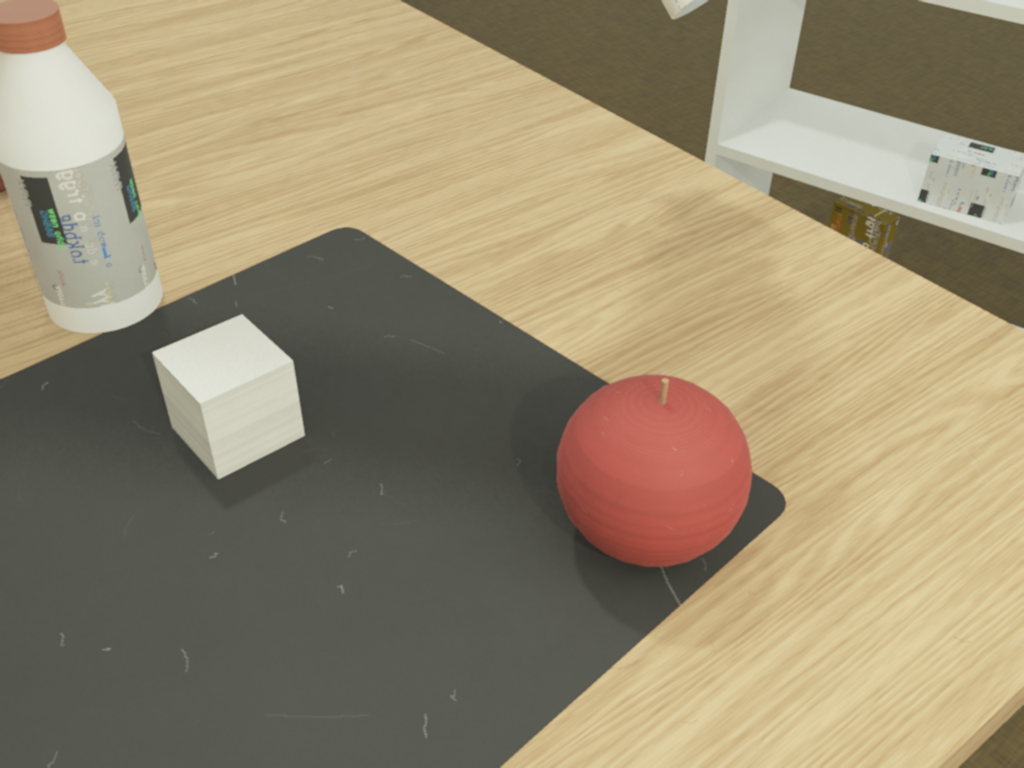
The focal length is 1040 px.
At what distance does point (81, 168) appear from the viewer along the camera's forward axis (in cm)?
46.3

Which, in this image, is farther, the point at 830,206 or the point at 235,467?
the point at 830,206

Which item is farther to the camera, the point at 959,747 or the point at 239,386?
the point at 239,386

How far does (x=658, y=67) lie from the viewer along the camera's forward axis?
2.468 meters

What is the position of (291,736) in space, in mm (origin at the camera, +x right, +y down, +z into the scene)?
(-74, 118, 347)

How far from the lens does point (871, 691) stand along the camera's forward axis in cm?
36.4

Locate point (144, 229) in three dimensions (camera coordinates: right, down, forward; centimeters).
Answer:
(-18.1, -7.6, 51.2)

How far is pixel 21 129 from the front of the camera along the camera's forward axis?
0.447 m

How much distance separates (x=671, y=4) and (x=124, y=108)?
389 mm

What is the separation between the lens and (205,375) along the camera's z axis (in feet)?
1.394

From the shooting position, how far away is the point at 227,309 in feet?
1.746

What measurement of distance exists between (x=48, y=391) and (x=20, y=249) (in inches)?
5.26

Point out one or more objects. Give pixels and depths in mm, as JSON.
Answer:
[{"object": "bottle", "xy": [71, 178], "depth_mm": 463}]

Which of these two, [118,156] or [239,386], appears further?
[118,156]

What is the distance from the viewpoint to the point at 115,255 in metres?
0.496

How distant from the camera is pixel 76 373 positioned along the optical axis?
491 millimetres

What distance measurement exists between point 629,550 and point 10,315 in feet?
1.137

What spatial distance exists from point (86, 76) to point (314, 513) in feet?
0.725
